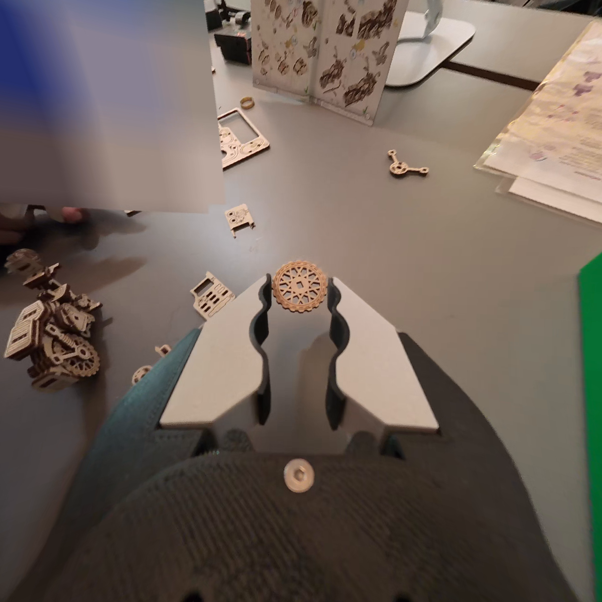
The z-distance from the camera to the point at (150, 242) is 24 centimetres.
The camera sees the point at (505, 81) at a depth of 27 centimetres.
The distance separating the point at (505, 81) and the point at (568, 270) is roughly 24 centimetres.
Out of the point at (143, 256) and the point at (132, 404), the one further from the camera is the point at (143, 256).
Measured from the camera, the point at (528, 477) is 13 centimetres away.
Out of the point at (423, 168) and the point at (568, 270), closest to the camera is the point at (568, 270).
